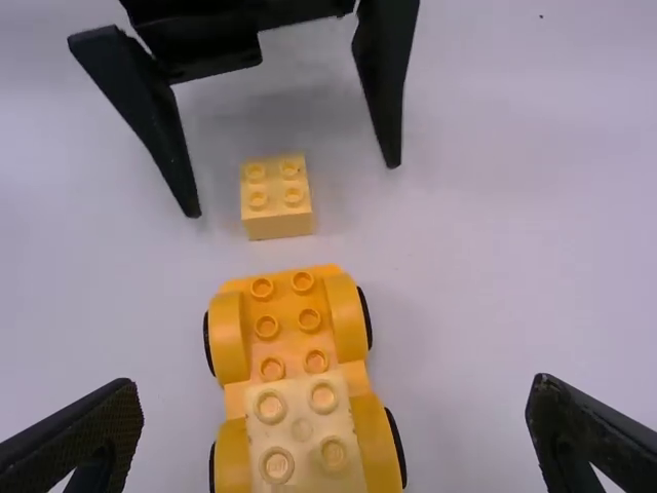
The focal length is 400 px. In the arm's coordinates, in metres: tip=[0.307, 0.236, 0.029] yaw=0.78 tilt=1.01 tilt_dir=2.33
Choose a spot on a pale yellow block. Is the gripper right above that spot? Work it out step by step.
Pale yellow block: pixel (304, 451)
Spot straight below the gripper: (330, 421)
Gap right in the image ≈ -0.008 m
Gap up in the image ≈ -0.008 m
Image right, in the arm's axes = (cos(yaw), sin(yaw)) = (cos(0.78), sin(0.78)) = (0.711, 0.703)
Image up, in the arm's axes = (-sin(yaw), cos(yaw)) = (-0.703, 0.711)
Move = gap right * image right + gap up * image up = -0.008 * (0.711, 0.703) + (-0.008) * (-0.703, 0.711) = (0.000, -0.011) m
New position = tip + move = (0.307, 0.236) + (0.000, -0.011) = (0.307, 0.225) m
Distance to move = sqrt(0.000^2 + (-0.011)^2) = 0.011 m
Lined up (within 0.02 m)? 0.011 < 0.02, so yes
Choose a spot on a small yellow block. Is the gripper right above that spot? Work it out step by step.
Small yellow block: pixel (274, 189)
Spot straight below the gripper: (330, 421)
Gap right in the image ≈ -0.026 m
Gap up in the image ≈ 0.106 m
Image right, in the arm's axes = (cos(yaw), sin(yaw)) = (cos(0.78), sin(0.78)) = (0.711, 0.703)
Image up, in the arm's axes = (-sin(yaw), cos(yaw)) = (-0.703, 0.711)
Move = gap right * image right + gap up * image up = -0.026 * (0.711, 0.703) + 0.106 * (-0.703, 0.711) = (-0.093, 0.057) m
New position = tip + move = (0.307, 0.236) + (-0.093, 0.057) = (0.214, 0.293) m
Distance to move = sqrt((-0.093)^2 + 0.057^2) = 0.109 m
Lined up (within 0.02 m)? 0.109 >= 0.02, so no
